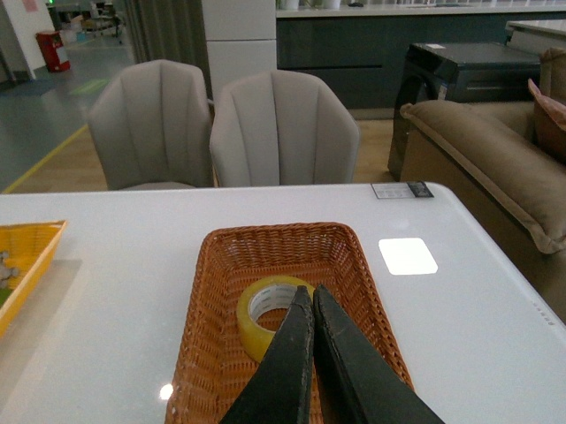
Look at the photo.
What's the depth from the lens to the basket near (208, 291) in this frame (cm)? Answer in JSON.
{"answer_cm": 49.3}
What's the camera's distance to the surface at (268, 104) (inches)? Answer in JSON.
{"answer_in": 44.6}
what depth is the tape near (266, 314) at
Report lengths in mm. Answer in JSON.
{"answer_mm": 503}
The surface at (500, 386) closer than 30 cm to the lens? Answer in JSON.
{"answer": false}
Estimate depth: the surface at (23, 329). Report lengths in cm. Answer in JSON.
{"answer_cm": 50.7}
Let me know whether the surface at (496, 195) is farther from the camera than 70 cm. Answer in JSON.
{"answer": true}
